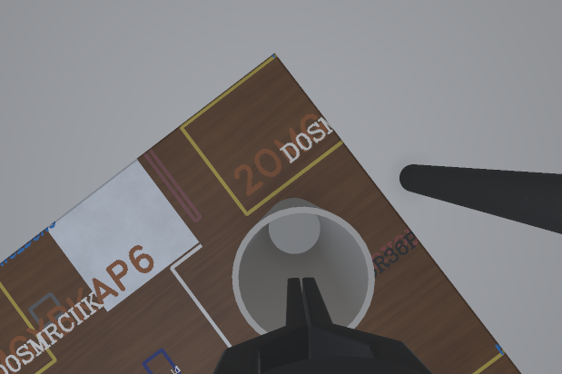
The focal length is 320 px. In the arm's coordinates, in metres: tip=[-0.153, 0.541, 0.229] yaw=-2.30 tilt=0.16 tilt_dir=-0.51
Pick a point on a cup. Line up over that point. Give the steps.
Cup: at (301, 258)
Spot straight below the gripper: (290, 225)
Offset right in the image ≈ 0.008 m
Offset up in the image ≈ -0.024 m
Image right, in the arm's axes = (cos(yaw), sin(yaw)) = (cos(-2.30), sin(-2.30)) = (-0.666, -0.746)
Image up, in the arm's axes = (-sin(yaw), cos(yaw)) = (0.746, -0.666)
Move = offset right × image right + offset up × image up = 0.008 × (-0.666, -0.746) + (-0.024) × (0.746, -0.666) = (-0.023, 0.010) m
Goal = tip + move = (-0.153, 0.541) + (-0.023, 0.010) = (-0.176, 0.551) m
Length of the move = √((-0.023)² + 0.010²) = 0.025 m
Lined up already (within 0.02 m)? 0.025 ≥ 0.02, so no
